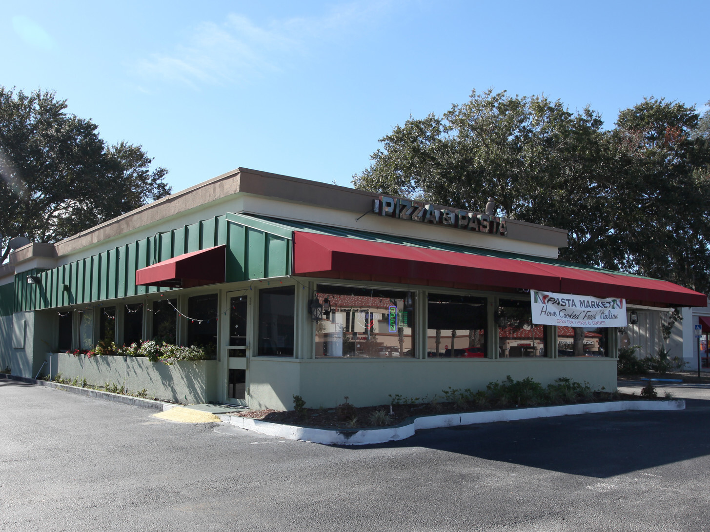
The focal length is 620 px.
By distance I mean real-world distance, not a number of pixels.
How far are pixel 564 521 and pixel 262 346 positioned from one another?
7.56 metres

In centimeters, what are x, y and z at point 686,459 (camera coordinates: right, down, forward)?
(449, 262, 846)

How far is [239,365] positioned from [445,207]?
675 cm

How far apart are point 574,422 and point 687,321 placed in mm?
29004

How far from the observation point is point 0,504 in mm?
5811

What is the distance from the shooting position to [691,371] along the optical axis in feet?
111

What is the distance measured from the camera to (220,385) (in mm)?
13088

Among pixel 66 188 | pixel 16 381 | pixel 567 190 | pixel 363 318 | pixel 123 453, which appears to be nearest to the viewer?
pixel 123 453

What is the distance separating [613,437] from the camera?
400 inches

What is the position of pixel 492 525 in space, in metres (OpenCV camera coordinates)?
(1.19, 2.26, 5.39)

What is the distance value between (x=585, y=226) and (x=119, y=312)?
19661 mm

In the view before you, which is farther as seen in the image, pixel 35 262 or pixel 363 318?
pixel 35 262

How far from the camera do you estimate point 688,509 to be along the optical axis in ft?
19.8

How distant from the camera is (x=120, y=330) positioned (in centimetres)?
1762

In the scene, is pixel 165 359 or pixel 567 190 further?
pixel 567 190

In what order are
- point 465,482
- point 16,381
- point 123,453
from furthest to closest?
point 16,381, point 123,453, point 465,482

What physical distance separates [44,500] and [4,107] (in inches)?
1503

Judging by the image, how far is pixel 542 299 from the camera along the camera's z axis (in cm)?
1339

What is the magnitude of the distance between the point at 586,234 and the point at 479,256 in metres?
16.2

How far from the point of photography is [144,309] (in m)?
16.4

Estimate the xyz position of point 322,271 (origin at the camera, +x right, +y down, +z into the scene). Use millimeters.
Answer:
(-535, 97, 10185)

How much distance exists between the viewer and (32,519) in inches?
211
